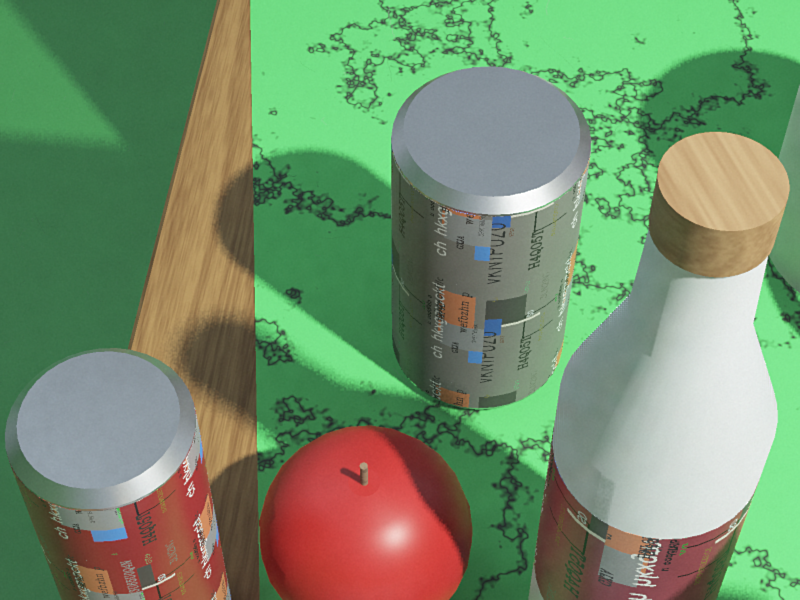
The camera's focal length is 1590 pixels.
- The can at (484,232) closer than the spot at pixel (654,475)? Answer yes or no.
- No.
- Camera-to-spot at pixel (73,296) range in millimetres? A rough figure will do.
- 1389 mm.
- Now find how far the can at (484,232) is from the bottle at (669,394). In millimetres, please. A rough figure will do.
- 125 mm.
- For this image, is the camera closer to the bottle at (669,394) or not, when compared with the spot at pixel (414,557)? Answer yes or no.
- Yes.
